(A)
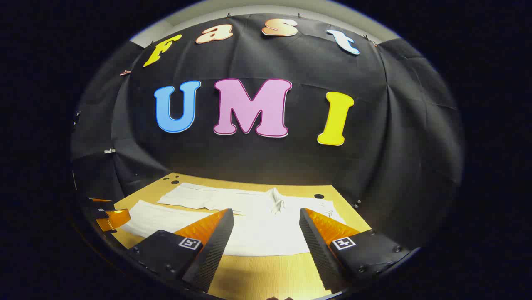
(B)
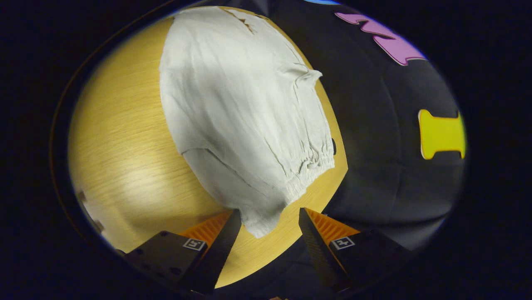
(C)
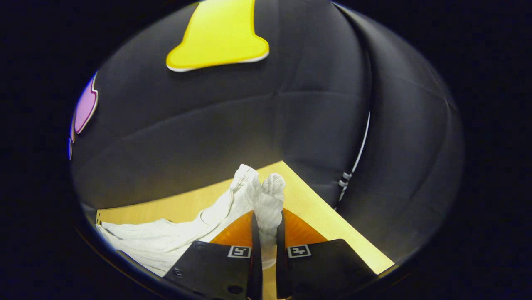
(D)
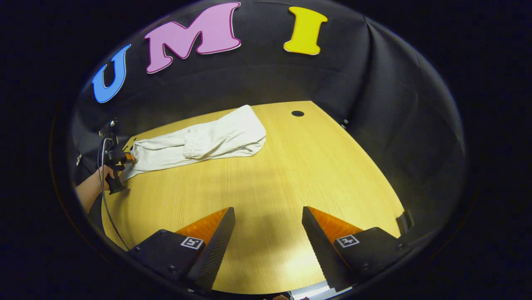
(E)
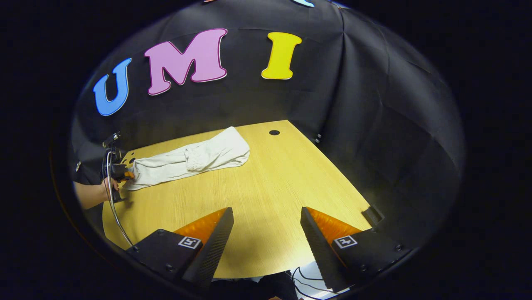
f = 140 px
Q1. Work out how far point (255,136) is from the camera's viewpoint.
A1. 67.2 cm.

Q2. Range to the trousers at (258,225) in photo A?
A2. 41.1 cm.

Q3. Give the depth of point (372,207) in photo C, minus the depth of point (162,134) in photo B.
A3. 23.6 cm.

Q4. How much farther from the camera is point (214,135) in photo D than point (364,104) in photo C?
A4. 14.1 cm.

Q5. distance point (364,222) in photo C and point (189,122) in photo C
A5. 66.8 cm.

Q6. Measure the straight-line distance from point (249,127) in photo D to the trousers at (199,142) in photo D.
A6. 18.6 cm.

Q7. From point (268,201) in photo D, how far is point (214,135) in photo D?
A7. 30.7 cm.

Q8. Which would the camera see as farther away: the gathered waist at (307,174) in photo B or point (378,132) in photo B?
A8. Point (378,132) in photo B.

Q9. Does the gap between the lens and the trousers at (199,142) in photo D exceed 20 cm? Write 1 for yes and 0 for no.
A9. 1

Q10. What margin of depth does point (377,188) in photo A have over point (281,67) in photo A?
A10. 10.7 cm.

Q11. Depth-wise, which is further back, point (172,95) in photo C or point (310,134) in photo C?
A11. Point (310,134) in photo C.

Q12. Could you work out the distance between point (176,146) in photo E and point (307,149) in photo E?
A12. 66.0 cm.

